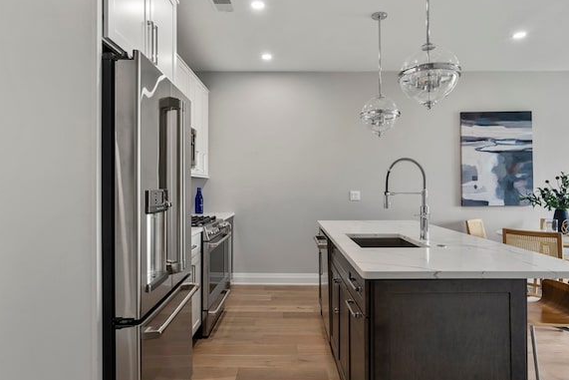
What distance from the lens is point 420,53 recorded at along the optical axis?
2.06 m

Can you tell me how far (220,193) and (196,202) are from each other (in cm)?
50

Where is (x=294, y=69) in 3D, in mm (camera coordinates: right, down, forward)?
(120, -1479, 4379)

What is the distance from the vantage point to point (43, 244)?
110 centimetres

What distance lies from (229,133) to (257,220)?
3.79 feet

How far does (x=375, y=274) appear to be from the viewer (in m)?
1.39

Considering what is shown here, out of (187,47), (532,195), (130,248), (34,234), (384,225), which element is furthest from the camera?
(532,195)

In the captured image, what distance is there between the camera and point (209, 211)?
177 inches

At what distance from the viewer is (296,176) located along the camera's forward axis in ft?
14.8

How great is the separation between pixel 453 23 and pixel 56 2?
3116mm

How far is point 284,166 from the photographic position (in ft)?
14.8

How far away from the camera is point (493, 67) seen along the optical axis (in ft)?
14.2

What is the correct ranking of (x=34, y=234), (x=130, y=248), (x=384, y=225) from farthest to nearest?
(x=384, y=225), (x=130, y=248), (x=34, y=234)

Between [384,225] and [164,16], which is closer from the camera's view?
[164,16]

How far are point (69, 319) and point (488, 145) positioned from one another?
4712 millimetres

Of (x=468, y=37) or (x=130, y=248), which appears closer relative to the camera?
(x=130, y=248)

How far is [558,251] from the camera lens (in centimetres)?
267

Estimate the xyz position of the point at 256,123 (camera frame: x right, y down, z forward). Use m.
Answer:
(-0.35, -0.84, 4.49)

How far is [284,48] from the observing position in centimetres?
371

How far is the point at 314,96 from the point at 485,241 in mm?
2890

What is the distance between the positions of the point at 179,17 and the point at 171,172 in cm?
192

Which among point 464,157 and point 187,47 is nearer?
point 187,47

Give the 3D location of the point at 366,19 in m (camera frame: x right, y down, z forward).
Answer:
(0.70, -1.46, 3.07)
